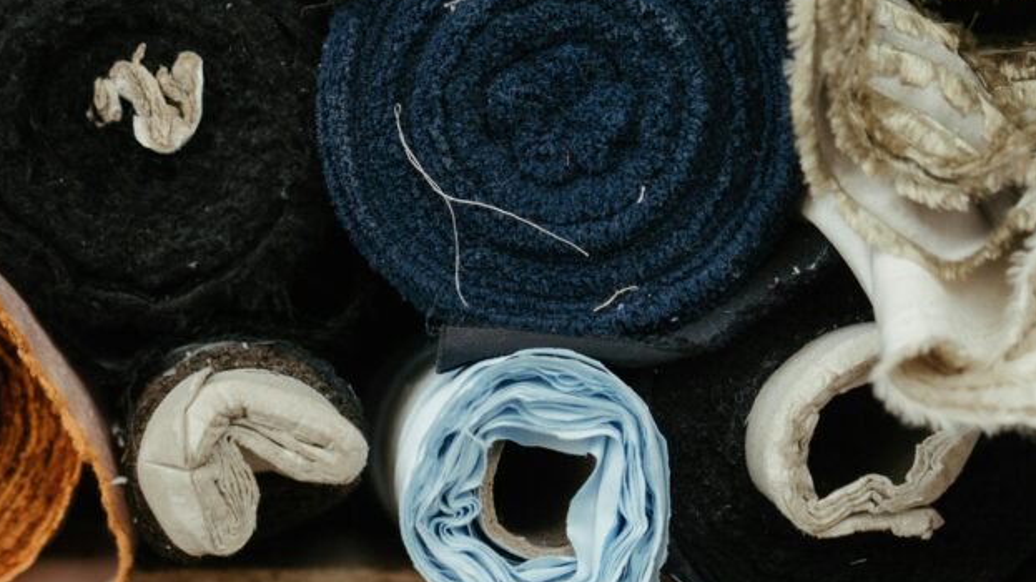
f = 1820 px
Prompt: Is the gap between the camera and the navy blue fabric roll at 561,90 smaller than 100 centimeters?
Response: Yes.

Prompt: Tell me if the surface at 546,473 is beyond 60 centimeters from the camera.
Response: No.

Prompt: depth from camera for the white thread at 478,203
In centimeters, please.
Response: 45.1 centimeters.

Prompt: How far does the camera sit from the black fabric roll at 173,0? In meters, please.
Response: 0.452 meters.

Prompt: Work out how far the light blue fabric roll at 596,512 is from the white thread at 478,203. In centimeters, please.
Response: 8.1 centimeters.

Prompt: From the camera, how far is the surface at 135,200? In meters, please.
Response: 0.462 meters.

